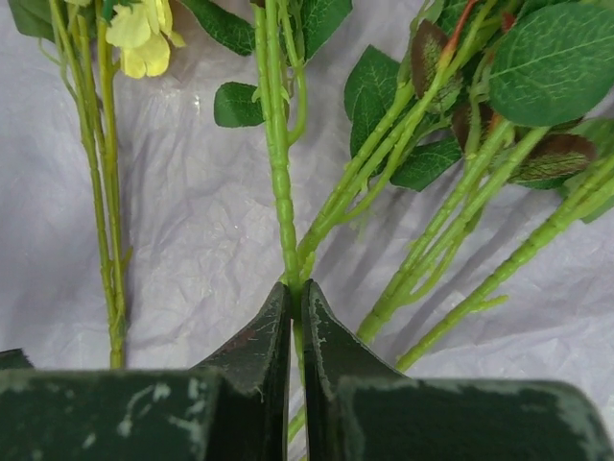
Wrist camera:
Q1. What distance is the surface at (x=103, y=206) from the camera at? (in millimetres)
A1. 190

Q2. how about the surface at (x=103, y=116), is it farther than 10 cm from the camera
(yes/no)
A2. Yes.

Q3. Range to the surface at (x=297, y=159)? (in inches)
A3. 7.1

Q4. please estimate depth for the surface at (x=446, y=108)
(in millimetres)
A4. 145

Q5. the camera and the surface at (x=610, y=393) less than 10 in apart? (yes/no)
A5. Yes.

